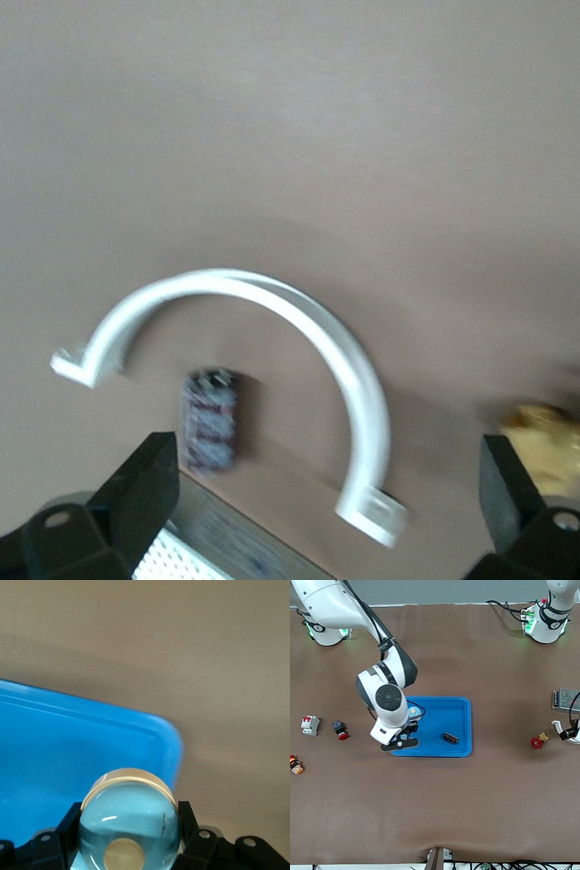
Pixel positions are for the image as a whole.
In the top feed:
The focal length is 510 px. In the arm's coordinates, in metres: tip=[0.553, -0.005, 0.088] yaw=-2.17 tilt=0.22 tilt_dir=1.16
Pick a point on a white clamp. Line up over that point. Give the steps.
White clamp: pixel (330, 356)
Spot straight below the gripper: (379, 372)
Error right in the image ≈ -0.019 m
Error up in the image ≈ 0.014 m
Image right, in the arm's axes = (cos(yaw), sin(yaw)) = (cos(-2.17), sin(-2.17)) = (-0.564, -0.826)
Image up, in the arm's axes = (-sin(yaw), cos(yaw)) = (0.826, -0.564)
Move = error right × image right + error up × image up = -0.019 × (-0.564, -0.826) + 0.014 × (0.826, -0.564) = (0.022, 0.008) m
New position = tip + move = (0.553, -0.005) + (0.022, 0.008) = (0.575, 0.003) m
Length of the move = √(0.022² + 0.008²) = 0.023 m
Lined up before moving (within 0.02 m)? 0.023 ≥ 0.02, so no
